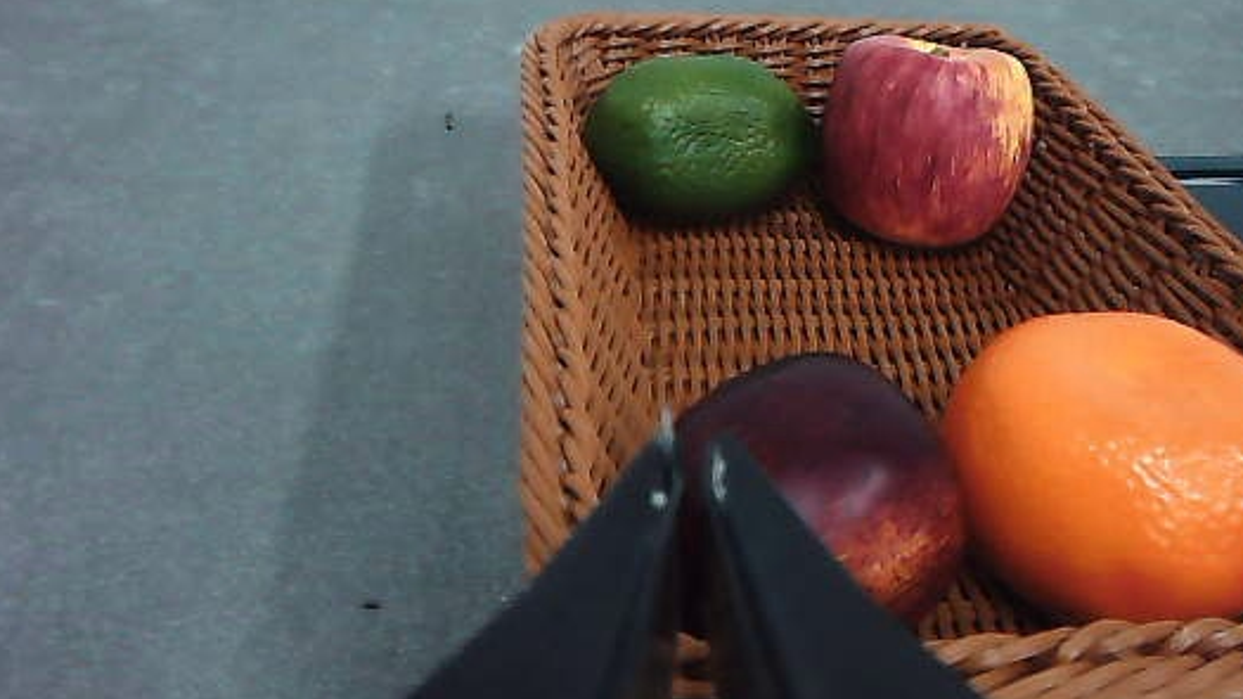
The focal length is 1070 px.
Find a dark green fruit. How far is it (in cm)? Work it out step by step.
Pixel: (697, 136)
Edges: (699, 55), (699, 223)
Size in pixels = 223 - 55 = 168 px
Real size ≈ 5.9 cm
Distance from the camera = focal length * real size / size in pixels = 1070 * 5.9 / 168 = 37.6 cm
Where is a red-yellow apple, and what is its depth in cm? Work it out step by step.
Pixel: (931, 136)
Edges: (824, 128), (1028, 160)
Size in pixels = sqrt((1028 - 824)^2 + (160 - 128)^2) = 206 px
Real size ≈ 6.8 cm
Distance from the camera = focal length * real size / size in pixels = 1070 * 6.8 / 206 = 35.3 cm
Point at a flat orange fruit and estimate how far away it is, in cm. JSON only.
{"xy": [1128, 465], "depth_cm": 21.7}
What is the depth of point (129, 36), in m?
0.513
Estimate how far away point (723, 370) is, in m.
0.319
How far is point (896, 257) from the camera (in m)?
0.379
